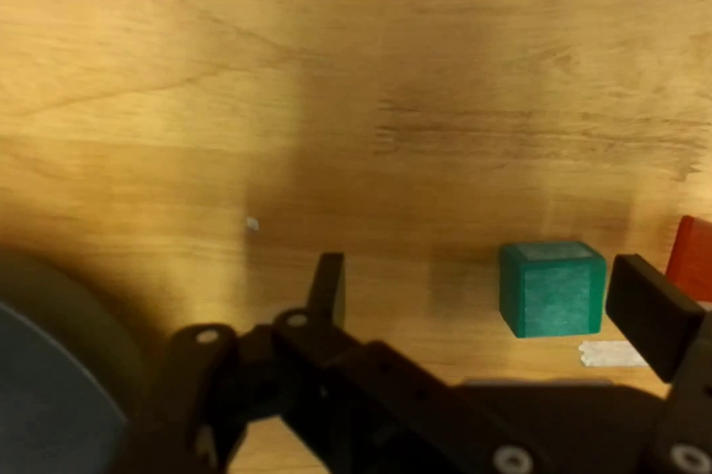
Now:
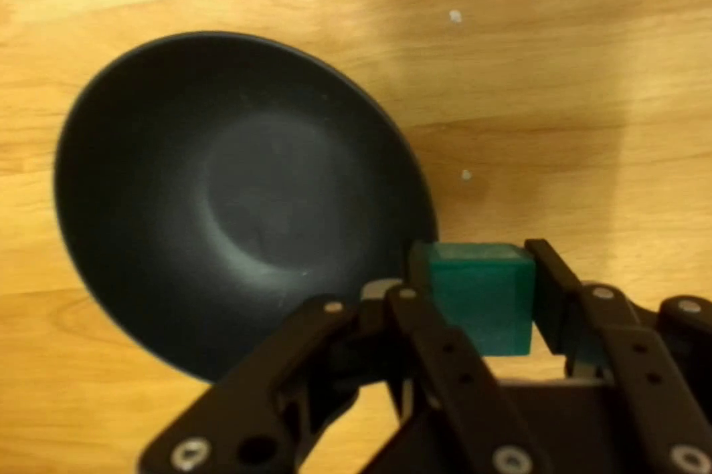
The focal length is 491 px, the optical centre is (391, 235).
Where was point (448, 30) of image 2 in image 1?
[242, 236]
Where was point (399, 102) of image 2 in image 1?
[172, 301]
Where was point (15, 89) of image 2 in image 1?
out of view
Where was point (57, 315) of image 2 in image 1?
out of view
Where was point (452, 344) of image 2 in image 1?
on the gripper
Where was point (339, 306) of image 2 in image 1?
on the gripper
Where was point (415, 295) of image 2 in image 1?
on the gripper
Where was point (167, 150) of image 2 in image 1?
out of view
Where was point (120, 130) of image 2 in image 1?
out of view
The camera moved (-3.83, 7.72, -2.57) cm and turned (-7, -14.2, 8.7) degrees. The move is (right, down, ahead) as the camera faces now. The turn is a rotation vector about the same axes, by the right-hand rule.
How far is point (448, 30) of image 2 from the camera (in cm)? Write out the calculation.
Same point in image 1: (242, 236)
Lens distortion: small
With the camera's turn undone = (242, 236) rotated by (7, 14.2, -8.7) degrees = (365, 190)
Disparity in y = 190 - 30 = 160 px
Pixels from centre = 190 - 235 = -45 px
Depth = (focal length · move down - pixels from centre · move ahead) / disparity = (491 · 7.72 - (-45) · (-2.57)) / 160 = (3790.52 - 115.65) / 160 = 3674.87 / 160 = 23.0 cm
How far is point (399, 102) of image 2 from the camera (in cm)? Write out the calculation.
Same point in image 1: (172, 301)
Lens distortion: small
With the camera's turn undone = (172, 301) rotated by (7, 14.2, -8.7) degrees = (314, 259)
Disparity in y = 259 - 102 = 157 px
Pixels from centre = 259 - 235 = 24 px
Depth = (focal length · move down - pixels from centre · move ahead) / disparity = (491 · 7.72 - 24 · (-2.57)) / 157 = (3790.52 - (-61.68)) / 157 = 3852.2 / 157 = 24.5 cm
